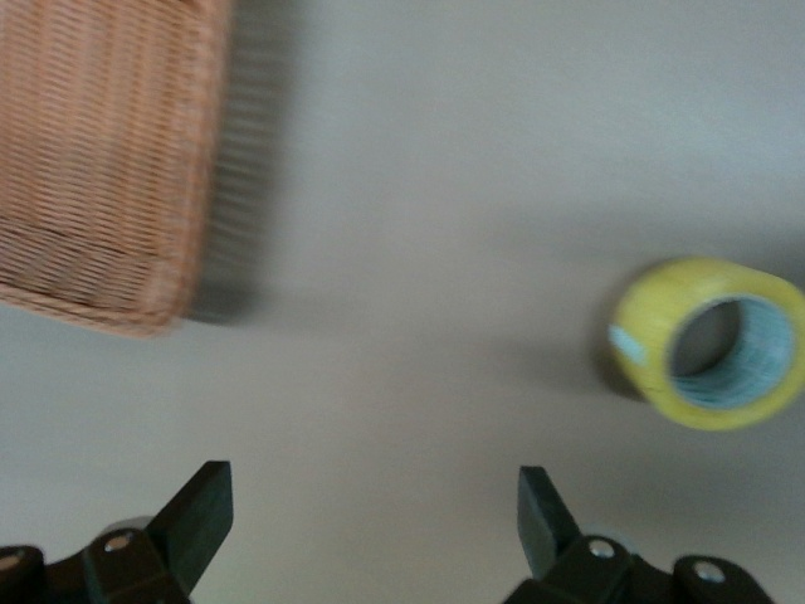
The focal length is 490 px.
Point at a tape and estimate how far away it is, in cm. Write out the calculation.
Position in the image: (759, 378)
Edges: (706, 258), (706, 429)
Apparent span = 429 - 258 = 171 px
True span ~ 11.4 cm
Distance from the camera = focal length * true span / apparent span = 490 * 11.4 / 171 = 32.7 cm
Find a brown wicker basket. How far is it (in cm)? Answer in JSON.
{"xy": [113, 82], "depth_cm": 32.0}
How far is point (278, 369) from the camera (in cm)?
37.5
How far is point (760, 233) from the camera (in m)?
0.33
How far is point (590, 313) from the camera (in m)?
0.35
